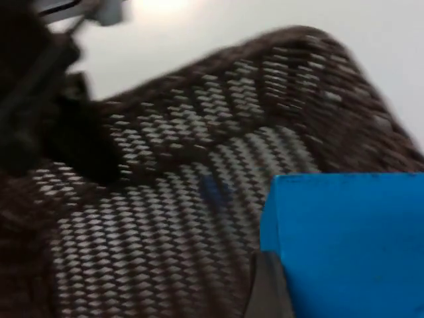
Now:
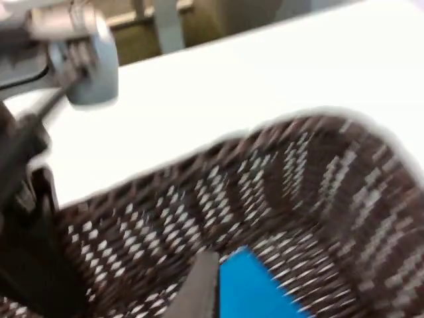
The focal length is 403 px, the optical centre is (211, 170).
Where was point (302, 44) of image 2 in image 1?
out of view
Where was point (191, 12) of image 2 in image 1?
out of view
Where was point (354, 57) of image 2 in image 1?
out of view
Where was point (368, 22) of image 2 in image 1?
out of view
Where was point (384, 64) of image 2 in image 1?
out of view
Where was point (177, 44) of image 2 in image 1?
out of view
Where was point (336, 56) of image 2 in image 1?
out of view
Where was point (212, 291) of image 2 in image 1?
on the gripper
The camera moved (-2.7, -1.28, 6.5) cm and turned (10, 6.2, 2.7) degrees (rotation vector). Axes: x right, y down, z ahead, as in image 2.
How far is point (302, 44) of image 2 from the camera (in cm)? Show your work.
Same point in image 1: out of view, so can't triangulate
Depth ≈ 63.3 cm
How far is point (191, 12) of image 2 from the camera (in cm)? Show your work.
Same point in image 1: out of view, so can't triangulate
Depth ≈ 183.6 cm
